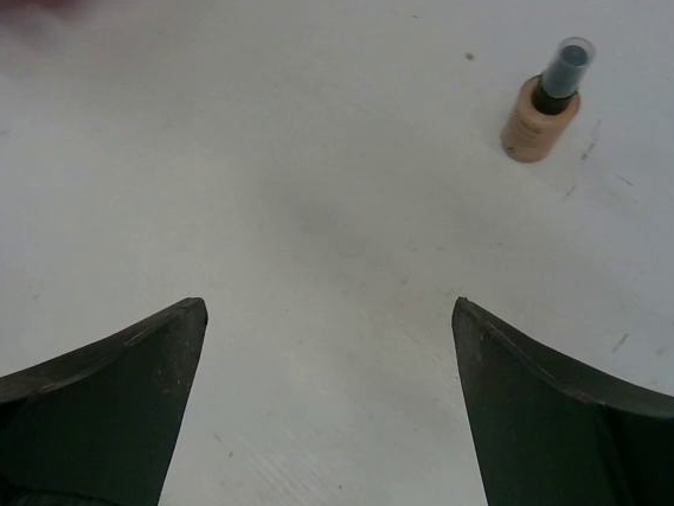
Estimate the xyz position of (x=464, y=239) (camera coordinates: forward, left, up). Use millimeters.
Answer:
(312, -87, 9)

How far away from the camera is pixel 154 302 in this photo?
32.6cm

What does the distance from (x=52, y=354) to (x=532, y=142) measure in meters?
0.358

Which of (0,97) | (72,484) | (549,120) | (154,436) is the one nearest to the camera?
(72,484)

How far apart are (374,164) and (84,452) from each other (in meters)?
0.278

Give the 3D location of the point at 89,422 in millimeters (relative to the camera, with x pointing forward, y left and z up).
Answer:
(85, 46, -31)

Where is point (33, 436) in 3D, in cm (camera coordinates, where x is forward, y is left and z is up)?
(7.1, 4.6, -2.8)

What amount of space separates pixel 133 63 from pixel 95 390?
0.360 meters

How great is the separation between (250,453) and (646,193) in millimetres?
312

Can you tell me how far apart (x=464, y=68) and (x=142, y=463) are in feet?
1.087

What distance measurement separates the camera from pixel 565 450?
0.074 metres

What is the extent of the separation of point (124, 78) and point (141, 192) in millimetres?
101

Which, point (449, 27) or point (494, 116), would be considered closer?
point (494, 116)

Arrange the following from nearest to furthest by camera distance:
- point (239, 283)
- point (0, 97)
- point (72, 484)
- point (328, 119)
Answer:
point (72, 484) < point (239, 283) < point (328, 119) < point (0, 97)

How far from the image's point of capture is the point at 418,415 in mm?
288

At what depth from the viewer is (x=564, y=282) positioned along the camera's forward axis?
297mm

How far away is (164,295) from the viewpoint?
1.072 feet

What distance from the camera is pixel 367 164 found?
1.092ft

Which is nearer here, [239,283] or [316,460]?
[316,460]

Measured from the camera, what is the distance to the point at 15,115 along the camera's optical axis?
0.378 metres

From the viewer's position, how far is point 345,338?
1.001 ft

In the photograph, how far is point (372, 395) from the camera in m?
0.294

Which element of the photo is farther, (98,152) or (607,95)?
(98,152)
